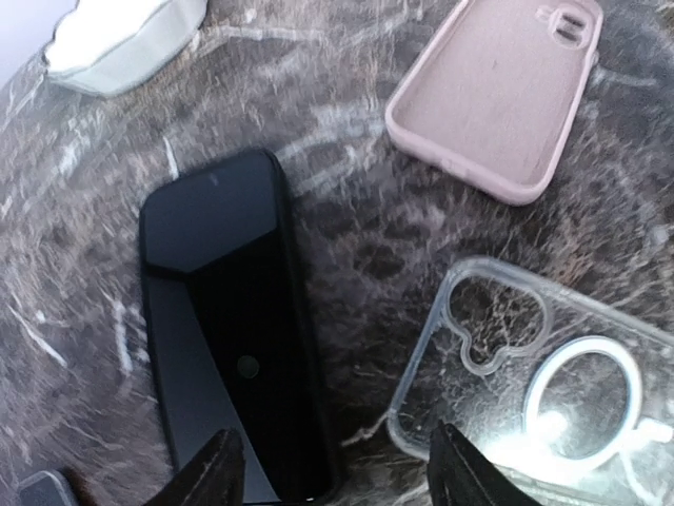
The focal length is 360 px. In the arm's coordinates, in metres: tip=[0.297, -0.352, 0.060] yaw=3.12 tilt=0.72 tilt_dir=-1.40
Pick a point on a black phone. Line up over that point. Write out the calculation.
Black phone: at (235, 353)
Going straight down, the gripper lands at: (353, 422)
Error right in the image ~ -0.045 m
Error up in the image ~ 0.027 m
Image right, in the arm's axes = (cos(yaw), sin(yaw)) = (cos(3.12), sin(3.12)) = (-1.000, 0.022)
Image up, in the arm's axes = (-sin(yaw), cos(yaw)) = (-0.022, -1.000)
Move = error right * image right + error up * image up = -0.045 * (-1.000, 0.022) + 0.027 * (-0.022, -1.000) = (0.044, -0.028) m
New position = tip + move = (0.297, -0.352) + (0.044, -0.028) = (0.341, -0.380) m
Length of the move = sqrt(0.044**2 + (-0.028)**2) = 0.052 m
Lined up to begin with (within 0.02 m)? 0.052 >= 0.02, so no
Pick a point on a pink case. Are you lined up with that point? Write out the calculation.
Pink case: at (482, 108)
Going straight down, the gripper lands at: (353, 422)
Error right in the image ~ 0.064 m
Error up in the image ~ 0.128 m
Image right, in the arm's axes = (cos(yaw), sin(yaw)) = (cos(3.12), sin(3.12)) = (-1.000, 0.022)
Image up, in the arm's axes = (-sin(yaw), cos(yaw)) = (-0.022, -1.000)
Move = error right * image right + error up * image up = 0.064 * (-1.000, 0.022) + 0.128 * (-0.022, -1.000) = (-0.067, -0.127) m
New position = tip + move = (0.297, -0.352) + (-0.067, -0.127) = (0.230, -0.479) m
Length of the move = sqrt((-0.067)**2 + (-0.127)**2) = 0.144 m
Lined up (within 0.02 m)? 0.144 >= 0.02, so no
